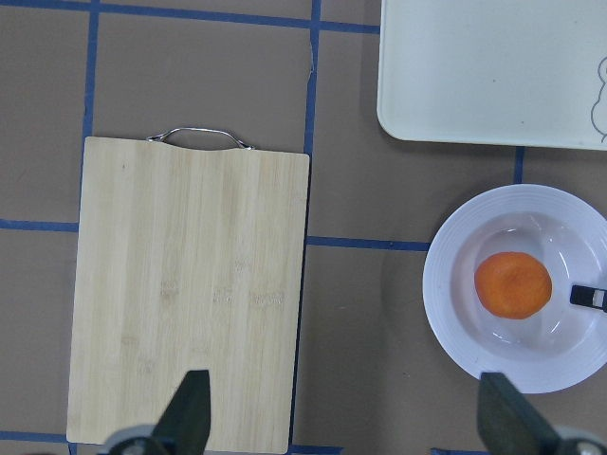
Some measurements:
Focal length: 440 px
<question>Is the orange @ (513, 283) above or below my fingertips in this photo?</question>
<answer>Above.</answer>
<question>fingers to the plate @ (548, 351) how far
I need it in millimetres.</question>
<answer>443 mm.</answer>
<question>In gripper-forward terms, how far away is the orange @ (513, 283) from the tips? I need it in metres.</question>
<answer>0.295 m.</answer>
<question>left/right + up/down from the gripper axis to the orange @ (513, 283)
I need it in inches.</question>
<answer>8.0 in right and 1.2 in down.</answer>
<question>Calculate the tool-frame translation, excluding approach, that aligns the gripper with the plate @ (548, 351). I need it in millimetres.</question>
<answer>267 mm right and 119 mm down.</answer>
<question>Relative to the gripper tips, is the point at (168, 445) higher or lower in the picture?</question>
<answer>Lower.</answer>
